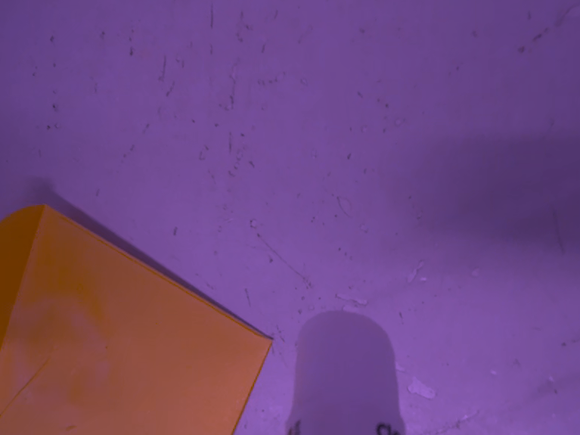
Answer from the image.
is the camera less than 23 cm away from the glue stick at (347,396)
Yes.
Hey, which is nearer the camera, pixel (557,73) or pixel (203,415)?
Pixel (557,73).
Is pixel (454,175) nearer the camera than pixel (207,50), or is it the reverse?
Pixel (454,175).
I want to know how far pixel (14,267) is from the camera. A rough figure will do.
23 cm.
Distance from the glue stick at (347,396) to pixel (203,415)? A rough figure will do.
13 cm.
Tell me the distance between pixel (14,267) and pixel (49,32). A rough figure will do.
9 cm.
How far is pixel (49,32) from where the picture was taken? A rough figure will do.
22 cm.
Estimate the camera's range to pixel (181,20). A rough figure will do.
20 cm.
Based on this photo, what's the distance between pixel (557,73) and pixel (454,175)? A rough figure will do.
4 cm.
